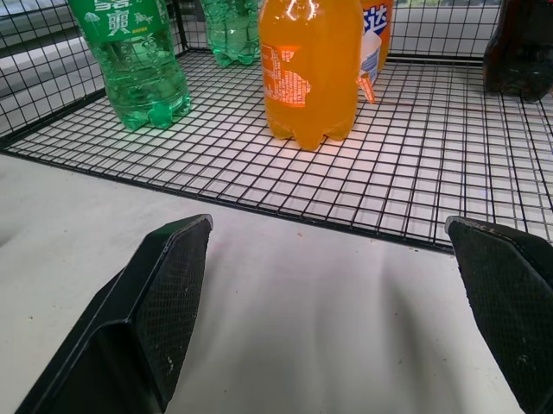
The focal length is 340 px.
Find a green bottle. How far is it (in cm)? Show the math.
Pixel: (127, 34)
Opposite edges: (101, 68), (173, 48)
Size in pixels = sqrt((173 - 101)^2 + (68 - 48)^2) = 75 px
Actual size ≈ 5.6 cm
Depth = focal length * actual size / size in pixels = 340 * 5.6 / 75 = 25.4 cm
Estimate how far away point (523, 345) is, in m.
0.067
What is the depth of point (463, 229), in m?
0.092
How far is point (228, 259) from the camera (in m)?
0.152
